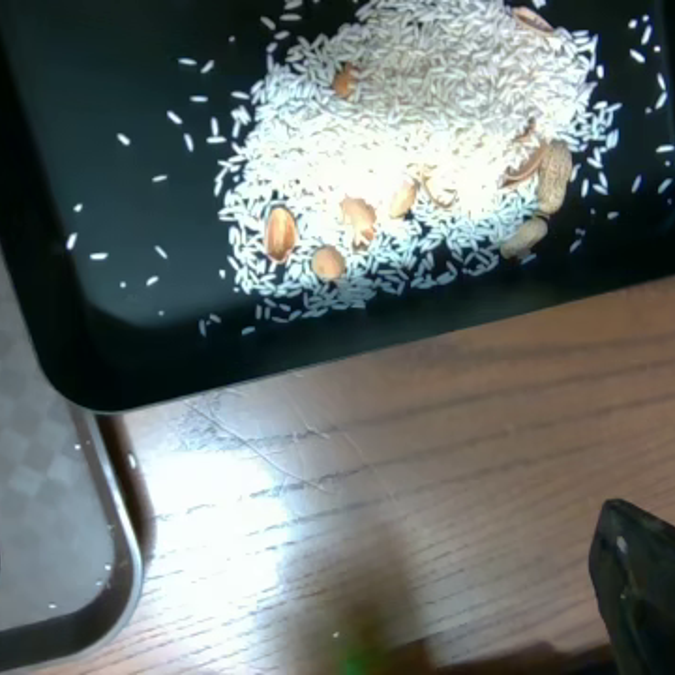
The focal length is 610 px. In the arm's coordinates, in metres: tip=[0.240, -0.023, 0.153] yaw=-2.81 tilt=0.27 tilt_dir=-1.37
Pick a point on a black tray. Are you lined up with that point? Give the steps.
Black tray: pixel (64, 77)
Spot straight below the gripper: (269, 371)
Error right in the picture ≈ -0.079 m
Error up in the picture ≈ 0.110 m
Picture right, in the arm's axes = (cos(yaw), sin(yaw)) = (cos(-2.81), sin(-2.81)) = (-0.946, -0.326)
Picture up, in the arm's axes = (-sin(yaw), cos(yaw)) = (0.326, -0.946)
Move = error right · picture right + error up · picture up = -0.079 · (-0.946, -0.326) + 0.110 · (0.326, -0.946) = (0.111, -0.078) m
Target = tip + move = (0.240, -0.023) + (0.111, -0.078) = (0.351, -0.101) m
Distance to move = √(0.111² + (-0.078)²) = 0.136 m
Lined up (within 0.02 m)? 0.136 ≥ 0.02, so no
